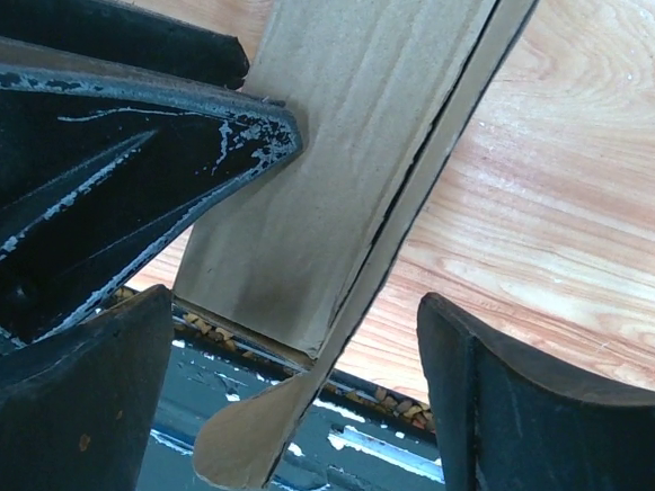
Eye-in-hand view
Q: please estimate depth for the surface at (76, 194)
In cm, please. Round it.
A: 10 cm, roughly.
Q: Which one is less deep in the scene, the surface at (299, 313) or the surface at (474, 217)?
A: The nearer one is the surface at (299, 313).
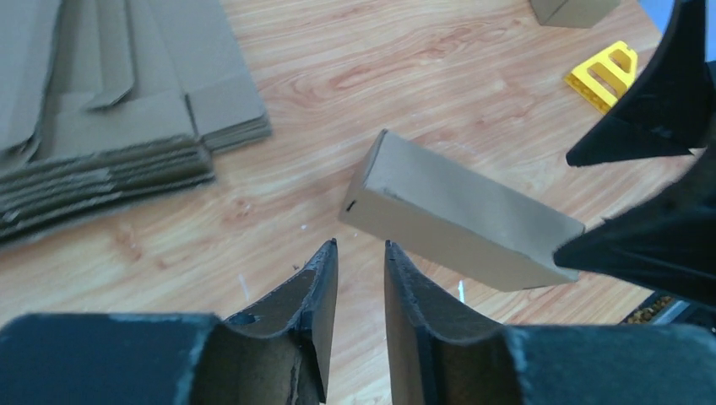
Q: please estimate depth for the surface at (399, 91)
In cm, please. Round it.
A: 40 cm, roughly.
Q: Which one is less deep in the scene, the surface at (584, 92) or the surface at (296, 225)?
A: The nearer one is the surface at (296, 225).
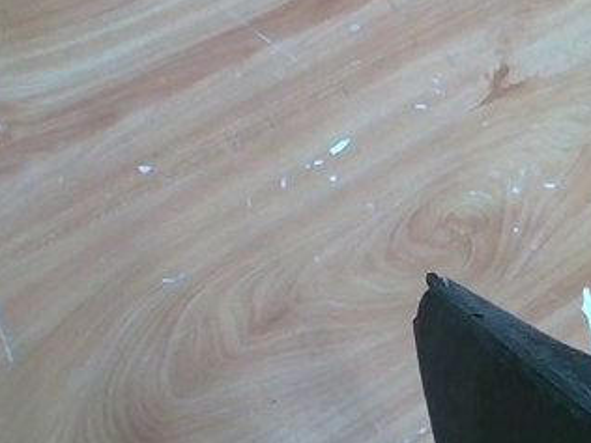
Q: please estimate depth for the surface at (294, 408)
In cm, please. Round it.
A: 25 cm, roughly.
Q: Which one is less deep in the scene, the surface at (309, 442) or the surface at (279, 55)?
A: The nearer one is the surface at (309, 442).
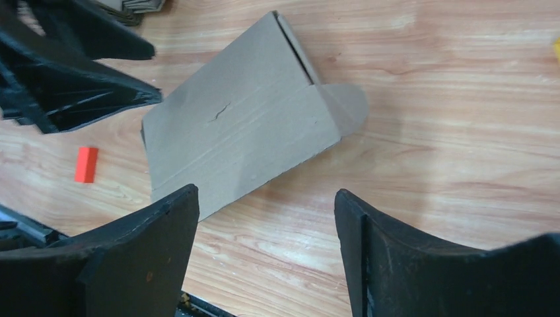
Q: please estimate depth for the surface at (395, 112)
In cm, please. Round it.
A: 23 cm, roughly.
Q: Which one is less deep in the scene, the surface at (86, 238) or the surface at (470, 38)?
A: The nearer one is the surface at (86, 238).
